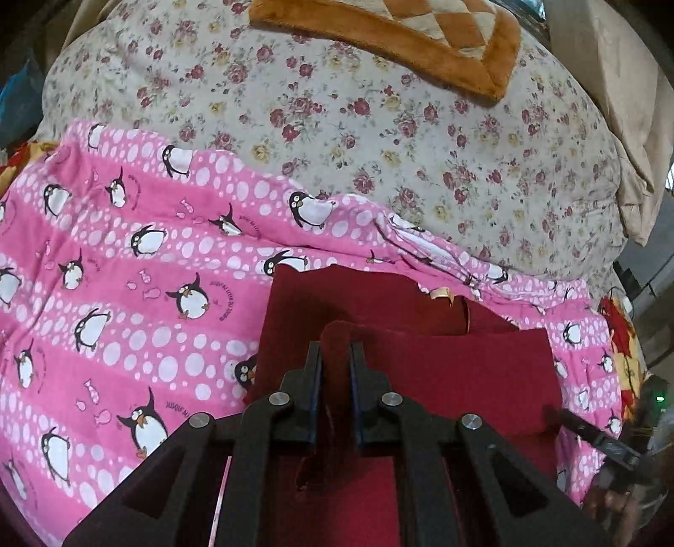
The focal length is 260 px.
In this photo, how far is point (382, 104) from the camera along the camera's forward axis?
0.959 feet

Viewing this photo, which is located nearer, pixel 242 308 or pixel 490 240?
pixel 242 308

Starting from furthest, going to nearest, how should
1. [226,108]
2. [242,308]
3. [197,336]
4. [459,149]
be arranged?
[459,149], [226,108], [242,308], [197,336]

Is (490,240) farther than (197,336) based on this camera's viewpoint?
Yes

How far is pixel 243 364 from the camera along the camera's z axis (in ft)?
0.684

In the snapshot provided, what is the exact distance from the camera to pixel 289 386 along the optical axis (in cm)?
9.0

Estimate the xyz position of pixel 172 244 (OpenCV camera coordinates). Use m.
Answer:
(-0.208, -0.048, 0.277)

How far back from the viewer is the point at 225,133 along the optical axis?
0.282 meters

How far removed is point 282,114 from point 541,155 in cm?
45.5

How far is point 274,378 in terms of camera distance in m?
0.190

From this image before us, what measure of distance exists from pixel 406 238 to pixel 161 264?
1.002 feet

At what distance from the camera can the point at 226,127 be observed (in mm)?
281

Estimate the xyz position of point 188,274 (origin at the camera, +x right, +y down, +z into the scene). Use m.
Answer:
(-0.165, -0.009, 0.253)

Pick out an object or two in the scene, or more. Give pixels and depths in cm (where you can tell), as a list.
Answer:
- pink penguin blanket [126, 294]: 20.6 cm
- floral bedsheet [379, 126]: 30.5 cm
- orange checked cushion [400, 33]
- dark red garment [442, 370]

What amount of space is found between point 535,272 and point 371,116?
15.83 inches

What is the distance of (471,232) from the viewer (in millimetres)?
354

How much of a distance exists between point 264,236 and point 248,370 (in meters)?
0.173

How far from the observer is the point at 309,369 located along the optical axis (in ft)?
0.334
